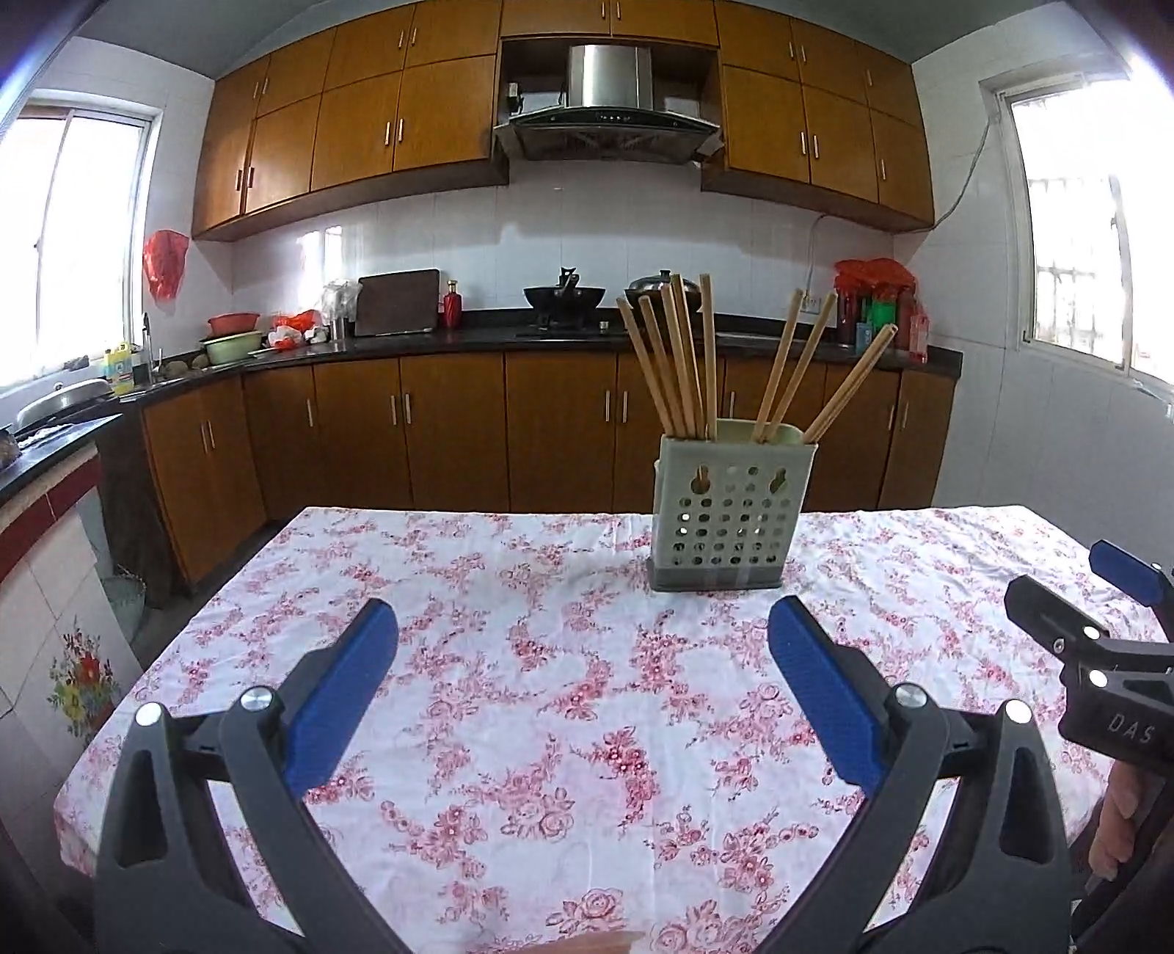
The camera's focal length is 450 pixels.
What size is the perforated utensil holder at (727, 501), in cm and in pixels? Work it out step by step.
Real size ~ 15.1 cm
Edge pixels: (723, 589), (739, 420)
Size in the image = sqrt((739 - 723)**2 + (589 - 420)**2) = 170 px
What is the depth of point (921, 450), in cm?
155.1
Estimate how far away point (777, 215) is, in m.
1.721
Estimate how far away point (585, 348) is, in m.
1.421
